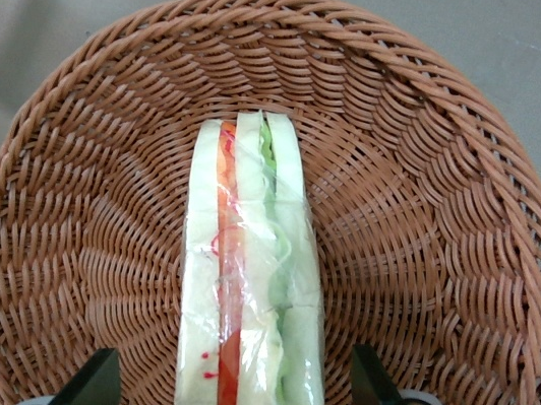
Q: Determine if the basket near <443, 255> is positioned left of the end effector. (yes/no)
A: No.
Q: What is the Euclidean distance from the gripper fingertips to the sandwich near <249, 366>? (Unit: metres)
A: 0.045
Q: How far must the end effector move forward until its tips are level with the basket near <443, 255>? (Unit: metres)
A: 0.042
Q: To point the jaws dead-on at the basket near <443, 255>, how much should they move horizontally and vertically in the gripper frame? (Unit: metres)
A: right: 0.106 / up: 0.021
